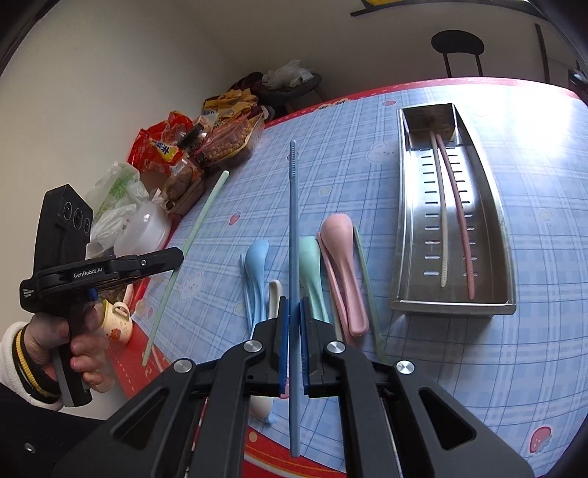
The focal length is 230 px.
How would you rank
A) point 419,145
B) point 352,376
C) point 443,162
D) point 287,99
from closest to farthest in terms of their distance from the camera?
1. point 352,376
2. point 443,162
3. point 419,145
4. point 287,99

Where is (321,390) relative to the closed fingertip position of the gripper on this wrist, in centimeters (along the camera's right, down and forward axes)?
(0.9, 1.4, -6.3)

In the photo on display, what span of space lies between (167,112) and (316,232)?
0.953 metres

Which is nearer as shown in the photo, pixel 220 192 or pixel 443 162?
pixel 443 162

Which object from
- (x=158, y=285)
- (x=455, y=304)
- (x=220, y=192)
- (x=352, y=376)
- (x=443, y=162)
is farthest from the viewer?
(x=220, y=192)

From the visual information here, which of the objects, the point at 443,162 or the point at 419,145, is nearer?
the point at 443,162

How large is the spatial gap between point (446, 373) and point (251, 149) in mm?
547

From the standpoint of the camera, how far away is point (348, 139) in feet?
1.133

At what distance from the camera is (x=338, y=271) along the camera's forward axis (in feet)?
0.724

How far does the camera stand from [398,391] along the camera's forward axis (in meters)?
0.057

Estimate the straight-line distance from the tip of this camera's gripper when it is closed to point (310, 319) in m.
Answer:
0.029

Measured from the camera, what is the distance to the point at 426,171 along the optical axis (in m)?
0.227

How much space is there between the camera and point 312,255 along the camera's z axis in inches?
9.21

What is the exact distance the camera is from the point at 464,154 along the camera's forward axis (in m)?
0.204

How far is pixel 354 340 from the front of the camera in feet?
0.575

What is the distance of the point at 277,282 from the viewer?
9.58 inches

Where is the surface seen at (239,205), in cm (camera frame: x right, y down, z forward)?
(-10.0, -7.2, 41.0)

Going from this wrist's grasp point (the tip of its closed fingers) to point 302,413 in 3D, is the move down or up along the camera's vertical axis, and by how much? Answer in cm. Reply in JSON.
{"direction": "down", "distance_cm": 11.5}

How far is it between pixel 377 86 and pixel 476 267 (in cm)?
118.3

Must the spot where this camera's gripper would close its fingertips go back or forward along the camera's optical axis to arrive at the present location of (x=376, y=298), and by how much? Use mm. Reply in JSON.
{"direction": "forward", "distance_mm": 61}

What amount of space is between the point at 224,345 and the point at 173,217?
0.442 meters

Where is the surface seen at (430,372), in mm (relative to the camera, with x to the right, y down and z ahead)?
(107, 99, 129)

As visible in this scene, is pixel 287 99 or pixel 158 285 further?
pixel 287 99

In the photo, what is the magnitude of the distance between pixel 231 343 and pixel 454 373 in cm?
23.6

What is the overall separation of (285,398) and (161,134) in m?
0.883

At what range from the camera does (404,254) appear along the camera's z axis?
0.160 metres

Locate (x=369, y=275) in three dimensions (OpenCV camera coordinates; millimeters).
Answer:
(73, 30, 205)
